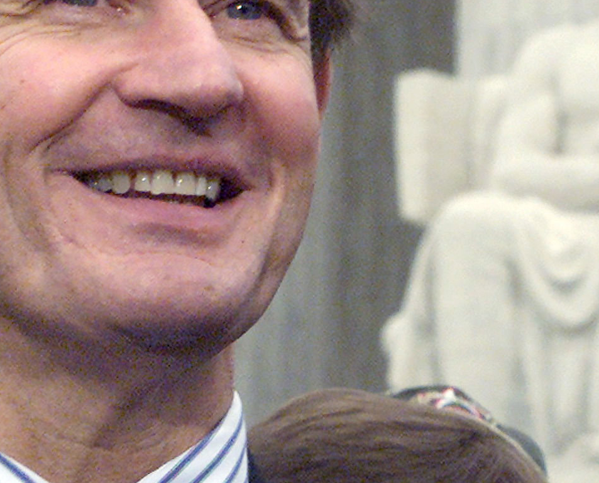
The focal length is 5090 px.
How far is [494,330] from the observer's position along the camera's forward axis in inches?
984

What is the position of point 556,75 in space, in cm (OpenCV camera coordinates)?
(132, -85, 2602)

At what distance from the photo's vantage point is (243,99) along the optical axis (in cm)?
510

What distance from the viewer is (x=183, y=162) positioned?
497 centimetres

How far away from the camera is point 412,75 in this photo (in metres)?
27.2

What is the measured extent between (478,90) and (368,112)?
17.7 metres

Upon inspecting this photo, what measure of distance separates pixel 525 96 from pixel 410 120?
1255mm

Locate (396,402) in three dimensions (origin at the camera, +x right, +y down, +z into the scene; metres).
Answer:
(0.15, 0.25, 7.99)

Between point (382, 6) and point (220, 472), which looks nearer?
point (220, 472)

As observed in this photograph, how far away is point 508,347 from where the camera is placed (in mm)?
25082

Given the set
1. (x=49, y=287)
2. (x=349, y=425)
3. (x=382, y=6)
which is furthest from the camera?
(x=382, y=6)

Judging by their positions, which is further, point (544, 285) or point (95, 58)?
point (544, 285)

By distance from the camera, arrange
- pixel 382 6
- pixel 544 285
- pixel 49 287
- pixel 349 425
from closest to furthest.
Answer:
pixel 49 287 → pixel 349 425 → pixel 544 285 → pixel 382 6

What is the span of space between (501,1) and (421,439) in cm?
2079

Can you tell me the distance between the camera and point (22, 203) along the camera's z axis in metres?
4.96

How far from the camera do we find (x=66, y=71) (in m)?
4.95

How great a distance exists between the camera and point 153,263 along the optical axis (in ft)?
16.0

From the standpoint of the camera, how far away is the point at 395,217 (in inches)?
1740

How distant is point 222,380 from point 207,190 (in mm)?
234

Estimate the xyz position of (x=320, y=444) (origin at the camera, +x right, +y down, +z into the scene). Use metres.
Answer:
(0.03, 0.31, 7.75)

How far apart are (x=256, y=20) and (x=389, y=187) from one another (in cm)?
3900

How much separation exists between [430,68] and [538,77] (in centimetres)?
1826

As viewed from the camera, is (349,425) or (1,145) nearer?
(1,145)
